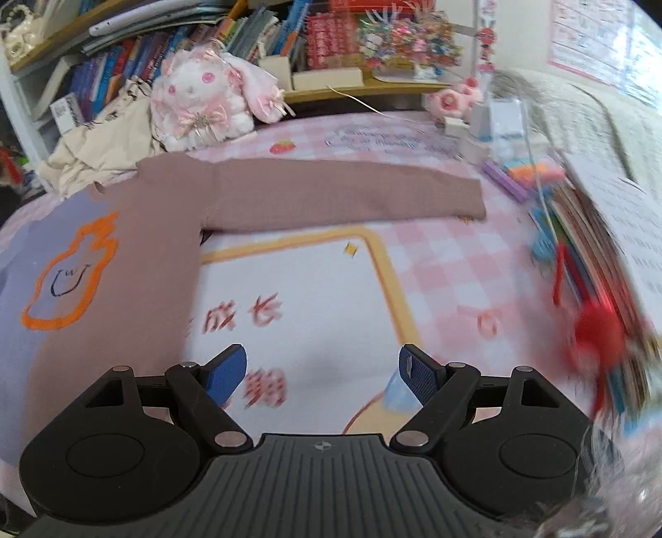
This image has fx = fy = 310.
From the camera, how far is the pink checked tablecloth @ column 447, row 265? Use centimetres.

About 24.7 centimetres.

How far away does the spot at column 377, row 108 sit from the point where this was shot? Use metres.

Roughly 0.504 metres from the viewpoint.

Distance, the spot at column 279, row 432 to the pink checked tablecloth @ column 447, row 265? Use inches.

That's roughly 7.3 inches.

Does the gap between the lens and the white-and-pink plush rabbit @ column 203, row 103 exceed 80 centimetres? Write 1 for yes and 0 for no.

0

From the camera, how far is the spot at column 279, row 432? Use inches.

6.8 inches, roughly.

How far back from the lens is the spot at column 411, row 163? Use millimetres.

Depth: 357 millimetres.

